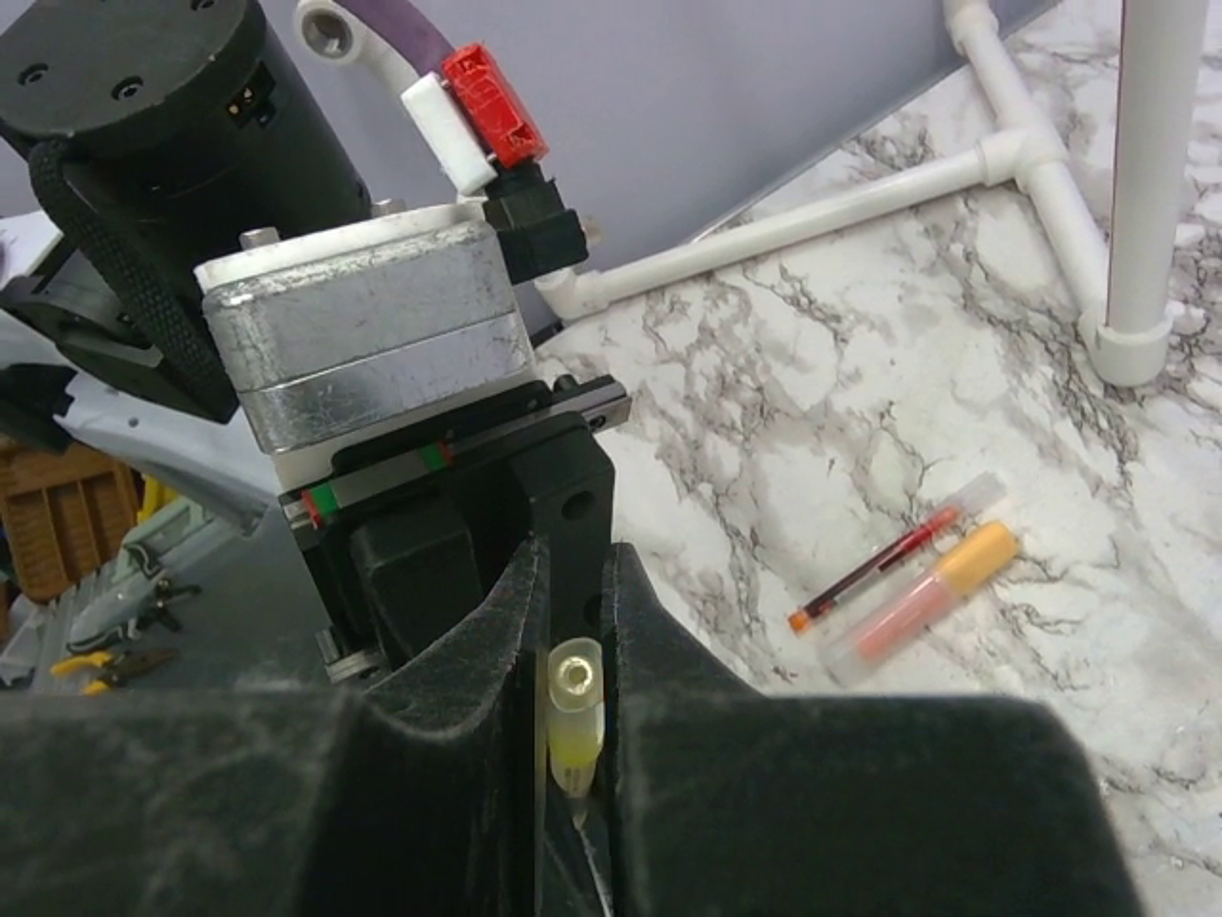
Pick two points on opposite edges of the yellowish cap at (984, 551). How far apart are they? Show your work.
Physical size ~ 4.4 cm
Endpoints: (945, 584), (1010, 531)
Size in the image = sqrt((1010 - 945)**2 + (584 - 531)**2) = 84 px
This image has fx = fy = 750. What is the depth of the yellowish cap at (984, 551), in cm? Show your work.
Distance = focal length * physical size / size in the image = 750 * 4.4 / 84 = 39.3 cm
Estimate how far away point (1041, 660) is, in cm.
36.6
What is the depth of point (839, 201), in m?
0.553
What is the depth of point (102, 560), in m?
1.957
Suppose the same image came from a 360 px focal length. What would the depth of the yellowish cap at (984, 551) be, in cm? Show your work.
Distance = focal length * physical size / size in the image = 360 * 4.4 / 84 = 18.9 cm
